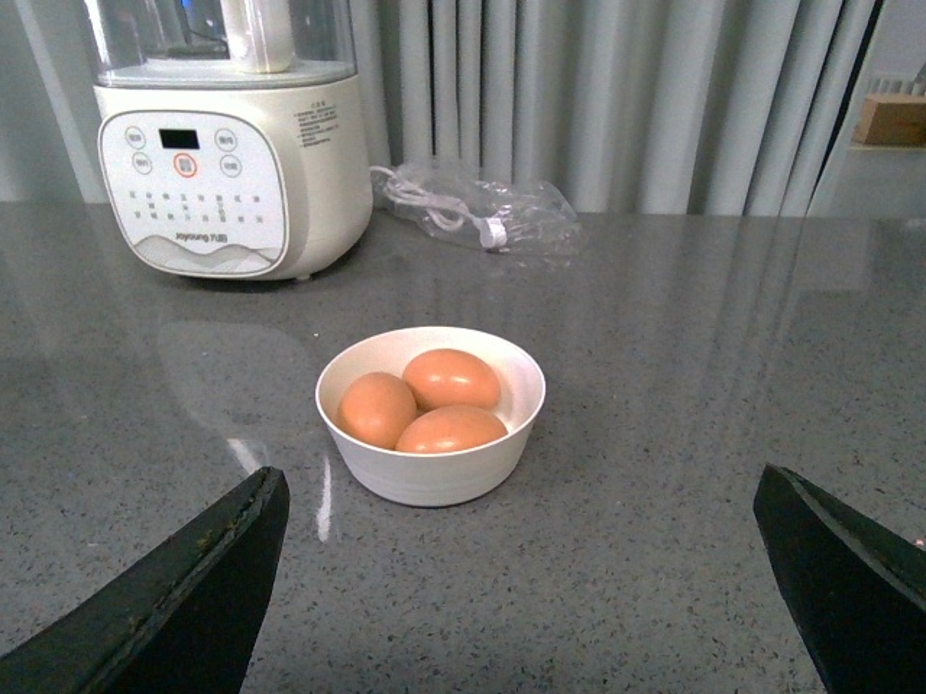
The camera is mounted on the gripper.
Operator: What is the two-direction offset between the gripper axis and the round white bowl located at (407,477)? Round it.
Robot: left by 3 centimetres, down by 11 centimetres
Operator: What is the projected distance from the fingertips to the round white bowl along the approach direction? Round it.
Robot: 13 centimetres
